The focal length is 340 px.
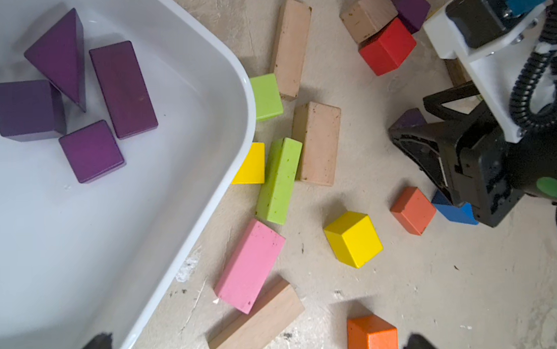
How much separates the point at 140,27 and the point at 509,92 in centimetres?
23.7

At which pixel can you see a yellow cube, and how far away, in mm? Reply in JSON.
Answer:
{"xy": [354, 239], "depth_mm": 273}

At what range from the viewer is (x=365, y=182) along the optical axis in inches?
12.21

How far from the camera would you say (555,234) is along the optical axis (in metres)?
0.396

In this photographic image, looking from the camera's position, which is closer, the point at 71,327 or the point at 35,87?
the point at 35,87

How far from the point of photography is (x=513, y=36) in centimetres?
19.0

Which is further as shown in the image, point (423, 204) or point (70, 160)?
point (423, 204)

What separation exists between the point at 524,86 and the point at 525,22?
3.2cm

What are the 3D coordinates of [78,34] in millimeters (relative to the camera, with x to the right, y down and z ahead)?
(-129, -84, 209)

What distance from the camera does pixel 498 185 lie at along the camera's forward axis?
0.241 meters

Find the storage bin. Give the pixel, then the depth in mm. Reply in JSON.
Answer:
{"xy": [158, 2], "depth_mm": 190}

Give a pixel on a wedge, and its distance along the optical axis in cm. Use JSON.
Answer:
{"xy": [61, 53], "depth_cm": 19.8}

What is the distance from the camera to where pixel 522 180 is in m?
0.238

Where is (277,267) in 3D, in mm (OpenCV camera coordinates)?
(-2, 70, 281)

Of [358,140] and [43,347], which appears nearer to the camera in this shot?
[43,347]

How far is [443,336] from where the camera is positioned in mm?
340

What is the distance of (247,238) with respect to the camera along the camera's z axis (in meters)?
0.259

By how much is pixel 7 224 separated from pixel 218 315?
0.154 m

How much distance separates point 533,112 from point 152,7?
0.233 metres

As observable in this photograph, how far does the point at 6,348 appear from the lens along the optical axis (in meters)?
0.212
